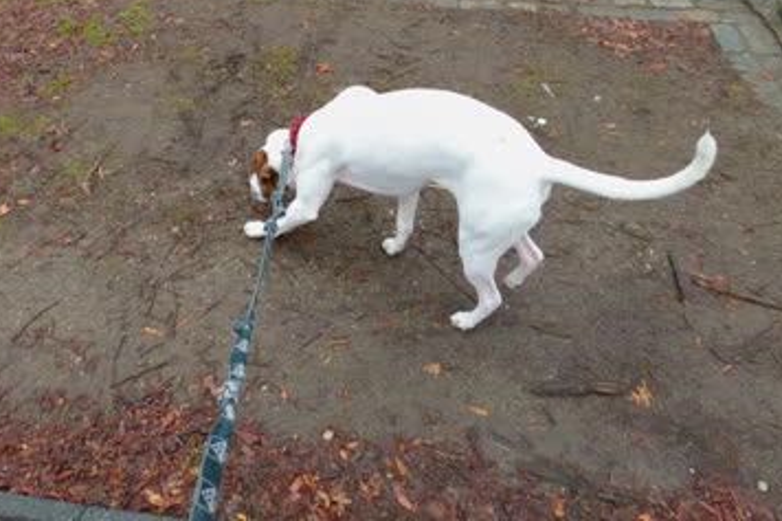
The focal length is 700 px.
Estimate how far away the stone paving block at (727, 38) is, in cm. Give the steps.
Edge pixels: (709, 25), (745, 48)
Real size ≈ 38.5 cm
Size in pixels = sqrt((745 - 709)^2 + (48 - 25)^2) = 43 px
Depth = focal length * real size / size in pixels = 700 * 38.5 / 43 = 626.7 cm
